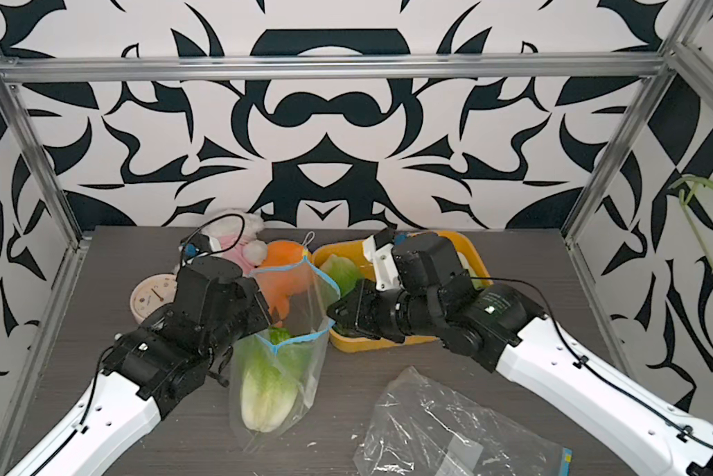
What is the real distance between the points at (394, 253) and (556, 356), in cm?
19.7
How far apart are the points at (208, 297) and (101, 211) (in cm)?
80.2
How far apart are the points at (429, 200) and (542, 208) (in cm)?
26.4
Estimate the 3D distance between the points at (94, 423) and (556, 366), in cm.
42.7
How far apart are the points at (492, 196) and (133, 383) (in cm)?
98.0
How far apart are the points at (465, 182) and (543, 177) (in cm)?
17.1
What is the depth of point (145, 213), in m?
1.23
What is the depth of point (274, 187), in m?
1.18
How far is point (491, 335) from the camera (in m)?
0.52
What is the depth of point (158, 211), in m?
1.23
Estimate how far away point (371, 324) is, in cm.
66.2
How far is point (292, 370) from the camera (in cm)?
86.2
